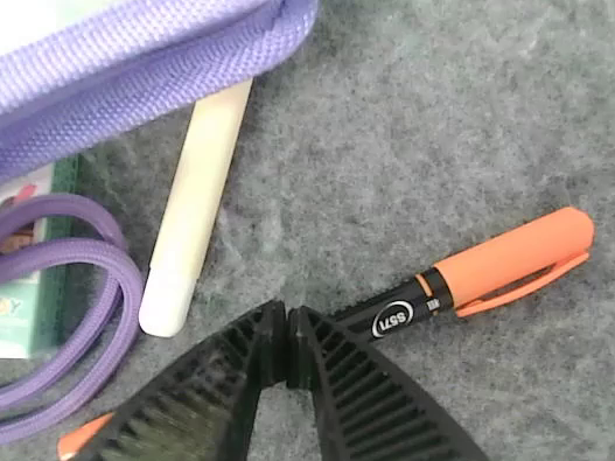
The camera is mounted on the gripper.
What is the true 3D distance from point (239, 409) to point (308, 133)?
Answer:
7.7 cm
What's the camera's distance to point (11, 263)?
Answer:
12.5 cm
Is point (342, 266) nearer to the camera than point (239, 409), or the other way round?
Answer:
point (239, 409)
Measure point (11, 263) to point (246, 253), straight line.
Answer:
5.4 cm
